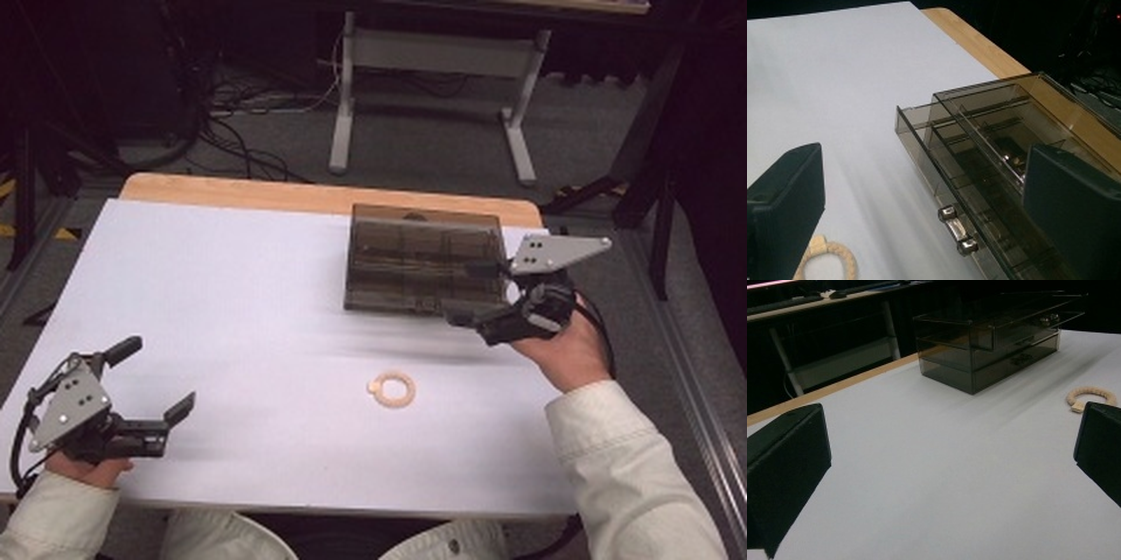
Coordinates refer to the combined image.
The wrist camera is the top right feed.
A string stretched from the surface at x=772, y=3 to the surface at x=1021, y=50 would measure 149.7 centimeters.
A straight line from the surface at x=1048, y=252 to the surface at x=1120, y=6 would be 191.9 centimeters long.
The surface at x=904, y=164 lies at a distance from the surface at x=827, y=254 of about 13.0 centimeters.
